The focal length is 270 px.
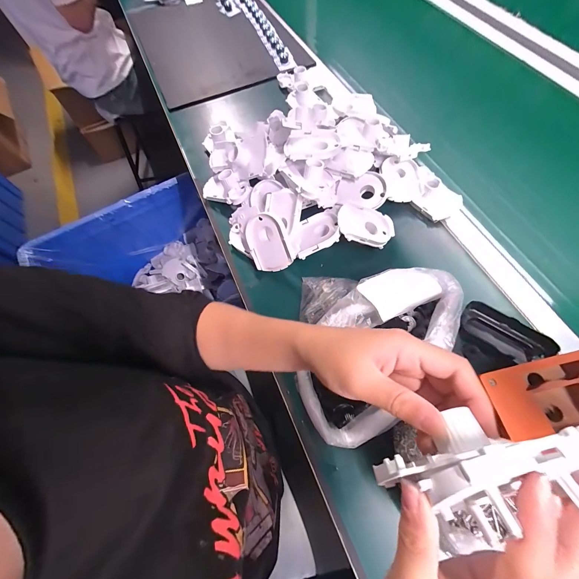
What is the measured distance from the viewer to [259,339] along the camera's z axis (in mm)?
268

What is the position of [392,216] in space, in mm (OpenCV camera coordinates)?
(173, -123, 460)

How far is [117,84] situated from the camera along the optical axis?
93.9 centimetres

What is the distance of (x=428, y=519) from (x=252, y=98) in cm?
73.3

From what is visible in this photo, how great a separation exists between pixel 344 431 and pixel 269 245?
268 mm

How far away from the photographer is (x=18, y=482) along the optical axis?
0.476ft

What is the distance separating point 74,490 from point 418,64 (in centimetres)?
177.8

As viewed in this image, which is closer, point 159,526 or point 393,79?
point 159,526

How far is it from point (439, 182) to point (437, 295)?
229mm

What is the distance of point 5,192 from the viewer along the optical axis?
116.9 centimetres

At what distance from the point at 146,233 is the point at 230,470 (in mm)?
709

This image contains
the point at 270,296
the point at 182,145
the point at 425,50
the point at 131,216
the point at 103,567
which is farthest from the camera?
the point at 425,50

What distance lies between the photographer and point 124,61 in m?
0.87

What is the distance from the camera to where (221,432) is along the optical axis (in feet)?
0.82

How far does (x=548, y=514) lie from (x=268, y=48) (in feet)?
2.87

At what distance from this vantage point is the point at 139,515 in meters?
0.17

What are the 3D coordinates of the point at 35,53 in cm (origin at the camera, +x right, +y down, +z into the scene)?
(-113.2, -105.0, 121.8)

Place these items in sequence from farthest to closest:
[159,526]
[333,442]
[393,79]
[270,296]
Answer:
1. [393,79]
2. [270,296]
3. [333,442]
4. [159,526]

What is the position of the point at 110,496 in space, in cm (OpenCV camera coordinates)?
(-11.0, 12.8, 16.9)

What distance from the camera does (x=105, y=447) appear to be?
17.7 centimetres

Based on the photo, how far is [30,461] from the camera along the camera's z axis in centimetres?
15.1

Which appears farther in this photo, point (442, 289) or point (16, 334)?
point (442, 289)

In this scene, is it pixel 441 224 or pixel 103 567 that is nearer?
pixel 103 567
